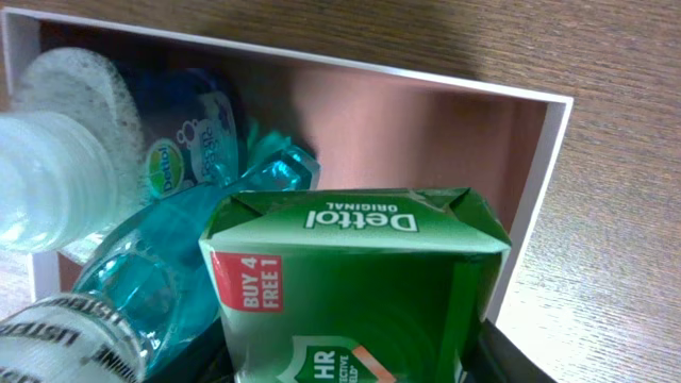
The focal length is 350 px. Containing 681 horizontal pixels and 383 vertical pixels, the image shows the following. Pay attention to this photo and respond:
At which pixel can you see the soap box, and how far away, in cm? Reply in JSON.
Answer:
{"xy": [351, 267], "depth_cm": 5.6}

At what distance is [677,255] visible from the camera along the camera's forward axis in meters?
0.19

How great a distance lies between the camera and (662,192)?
188 mm

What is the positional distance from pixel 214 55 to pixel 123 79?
93 mm

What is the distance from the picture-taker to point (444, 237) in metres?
0.06

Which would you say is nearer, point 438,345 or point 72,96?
point 438,345

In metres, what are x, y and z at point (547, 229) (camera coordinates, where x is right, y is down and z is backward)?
(0.124, 0.023, -0.202)

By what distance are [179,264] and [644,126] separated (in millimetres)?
230

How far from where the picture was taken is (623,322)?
20.9 centimetres

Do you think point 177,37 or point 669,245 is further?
point 669,245

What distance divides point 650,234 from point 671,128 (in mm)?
59

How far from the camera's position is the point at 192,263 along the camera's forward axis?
0.299ft

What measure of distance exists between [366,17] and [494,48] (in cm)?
7.0

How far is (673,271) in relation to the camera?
0.20 meters

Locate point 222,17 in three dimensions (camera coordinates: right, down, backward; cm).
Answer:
(-6.6, -10.0, -19.8)

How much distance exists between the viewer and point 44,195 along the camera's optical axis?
0.10 metres

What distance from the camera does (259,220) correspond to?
0.06 m

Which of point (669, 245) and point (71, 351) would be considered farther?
point (669, 245)

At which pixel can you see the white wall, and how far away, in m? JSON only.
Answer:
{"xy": [320, 62], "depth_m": 0.120}
